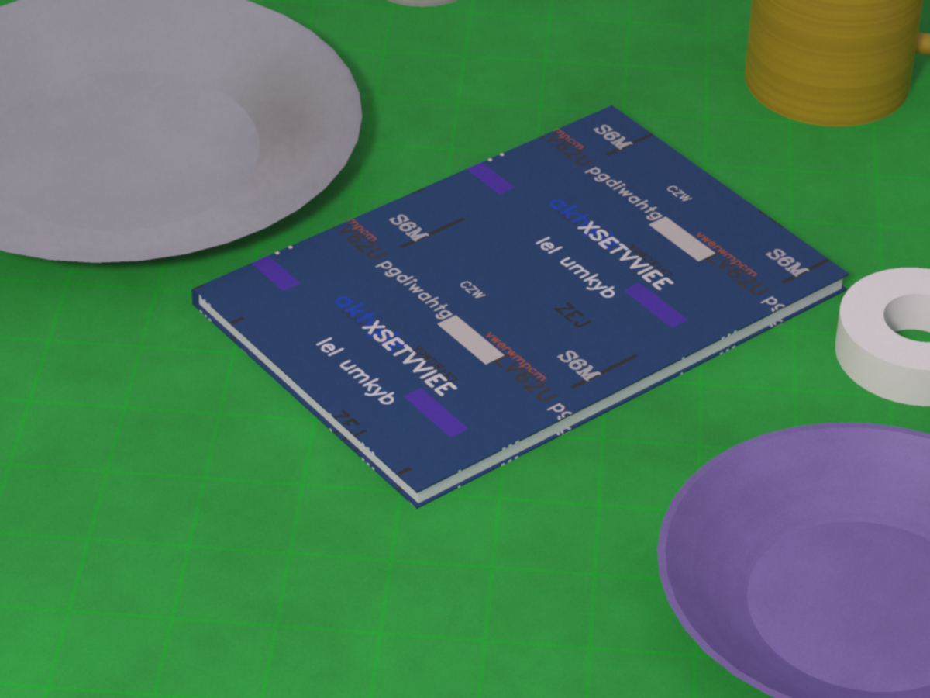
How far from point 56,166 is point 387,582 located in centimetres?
30.2

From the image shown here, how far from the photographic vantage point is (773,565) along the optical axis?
1024mm

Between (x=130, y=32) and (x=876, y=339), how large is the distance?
402 millimetres

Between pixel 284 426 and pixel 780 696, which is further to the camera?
pixel 284 426

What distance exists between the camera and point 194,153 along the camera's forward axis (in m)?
1.224

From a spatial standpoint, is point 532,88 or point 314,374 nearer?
point 314,374

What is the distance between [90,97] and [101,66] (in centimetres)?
2.4

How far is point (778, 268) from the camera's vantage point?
115.8 cm

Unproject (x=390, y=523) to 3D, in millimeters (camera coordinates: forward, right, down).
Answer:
(1044, -29, 68)

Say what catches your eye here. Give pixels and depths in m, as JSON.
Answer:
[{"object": "book", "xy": [515, 300], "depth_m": 1.137}]

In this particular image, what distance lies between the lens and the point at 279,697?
0.972 m

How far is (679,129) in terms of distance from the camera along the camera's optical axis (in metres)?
1.253

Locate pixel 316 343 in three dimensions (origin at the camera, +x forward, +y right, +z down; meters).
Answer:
(1.113, -0.061, -0.002)

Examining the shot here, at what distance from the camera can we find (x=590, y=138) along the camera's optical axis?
1.230 meters

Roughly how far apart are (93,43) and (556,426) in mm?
341

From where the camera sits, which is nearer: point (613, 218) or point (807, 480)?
point (807, 480)

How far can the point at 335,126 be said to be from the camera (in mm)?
1218

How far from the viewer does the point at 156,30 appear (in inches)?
50.64
